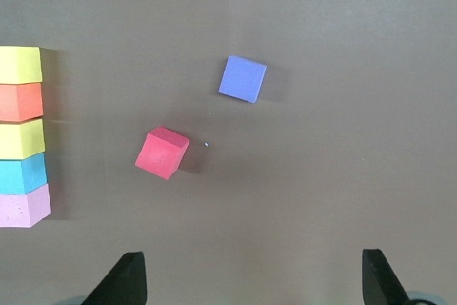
<question>If crop_x is updated from the yellow block at (4, 64)'s center x to the violet-looking cube at (243, 75)'s center x, does the crop move toward the right or left? Return JSON.</question>
<answer>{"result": "right"}</answer>
<question>If the violet-looking cube at (243, 75) were moved to the other side of the orange block at (6, 102), which way would it travel in the picture, left or right? Return JSON.</question>
<answer>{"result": "left"}</answer>
<question>Assuming x increases rightward, does the light blue block at (10, 177) have a smaller x-coordinate than the image's centre pixel? Return JSON.</question>
<answer>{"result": "yes"}</answer>
